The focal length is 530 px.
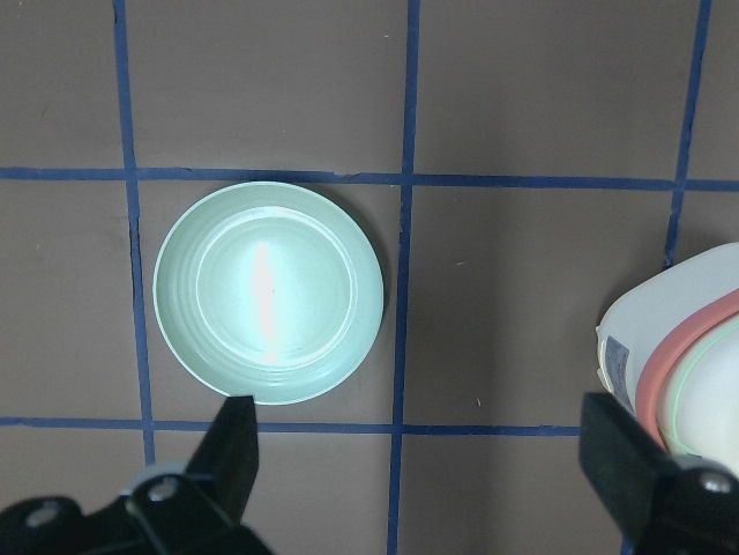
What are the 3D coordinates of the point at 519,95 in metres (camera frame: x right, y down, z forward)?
(0.126, -0.158, 0.465)

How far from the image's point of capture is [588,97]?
0.466 m

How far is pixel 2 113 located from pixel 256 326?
0.943ft

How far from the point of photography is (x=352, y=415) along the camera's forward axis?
505mm

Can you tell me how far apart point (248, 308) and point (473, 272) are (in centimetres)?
20.8

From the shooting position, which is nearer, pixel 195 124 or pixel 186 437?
pixel 195 124

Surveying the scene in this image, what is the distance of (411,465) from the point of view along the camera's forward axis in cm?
51.3

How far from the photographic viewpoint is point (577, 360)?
0.499 meters

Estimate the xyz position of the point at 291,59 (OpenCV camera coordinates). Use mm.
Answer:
(-71, -186, 459)

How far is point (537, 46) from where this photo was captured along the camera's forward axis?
46.0 centimetres

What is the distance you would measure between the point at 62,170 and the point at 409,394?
14.61 inches

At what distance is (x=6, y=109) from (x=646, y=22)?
55.9 centimetres

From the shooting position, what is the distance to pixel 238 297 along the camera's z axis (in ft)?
1.589

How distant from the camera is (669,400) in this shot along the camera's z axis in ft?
1.179

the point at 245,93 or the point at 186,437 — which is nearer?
the point at 245,93

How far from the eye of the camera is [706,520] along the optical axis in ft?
0.331

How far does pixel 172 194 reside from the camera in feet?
1.555

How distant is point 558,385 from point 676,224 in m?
0.181

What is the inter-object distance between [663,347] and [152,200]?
425 mm

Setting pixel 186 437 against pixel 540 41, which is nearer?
pixel 540 41

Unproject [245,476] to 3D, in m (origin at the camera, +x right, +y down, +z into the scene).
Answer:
(-0.032, 0.050, 0.133)
